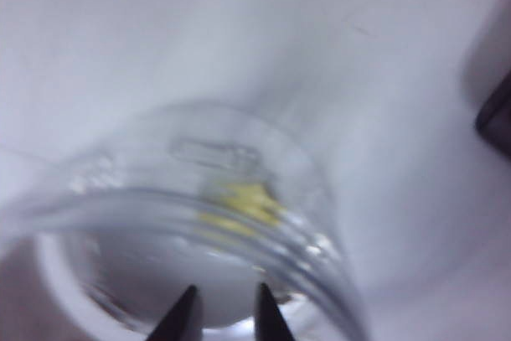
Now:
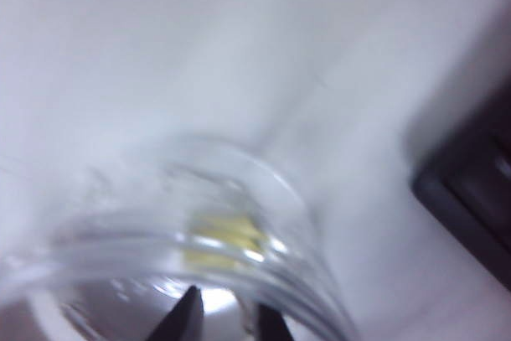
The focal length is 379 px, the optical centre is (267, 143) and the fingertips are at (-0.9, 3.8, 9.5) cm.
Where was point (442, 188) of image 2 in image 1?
[510, 121]
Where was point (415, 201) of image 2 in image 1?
[478, 140]
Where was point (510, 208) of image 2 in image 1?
out of view
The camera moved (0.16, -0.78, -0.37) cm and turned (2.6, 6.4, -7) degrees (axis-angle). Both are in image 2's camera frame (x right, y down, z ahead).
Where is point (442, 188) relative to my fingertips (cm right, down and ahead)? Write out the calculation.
Match in image 1: (510, 121)
Lens distortion: small
Without the rotation = (510, 121) rotated by (-2.6, -6.4, 7) degrees = (454, 164)
Parallax in y = 164 - 188 = -24 px
Pixels from centre = 164 - 143 = 21 px
Depth = (focal length × move down - pixels from centre × move ahead) / parallax = (379 × (-0.78) - 21 × (-0.37)) / (-24) = (-295.62 - (-7.77)) / (-24) = -287.85 / (-24) = 12.0 cm
Right of the camera = (x - centre x) × depth / focal length = (442 - 267) × 12.0 / 379 = 5.5 cm
Down from the camera = (y - centre y) × depth / focal length = (188 - 143) × 12.0 / 379 = 1.4 cm
Offset = (right, down, depth) - fingertips = (5.5, 1.4, 12.0) - (-0.9, 3.8, 9.5) = (6.4, -2.4, 2.5) cm
If I closed now, would that point be between the fingertips? no
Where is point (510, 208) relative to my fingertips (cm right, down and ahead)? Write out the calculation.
Match in image 1: out of view, so can't triangulate
Depth ≈ 11.9 cm
Right of the camera = (x - centre x) × depth / focal length = (510 - 267) × 11.9 / 379 = 7.6 cm
Down from the camera = (y - centre y) × depth / focal length = (208 - 143) × 11.9 / 379 = 2.0 cm
Offset = (right, down, depth) - fingertips = (7.6, 2.0, 11.9) - (-0.9, 3.8, 9.5) = (8.5, -1.8, 2.4) cm
If I closed now, would that point be between the fingertips? no
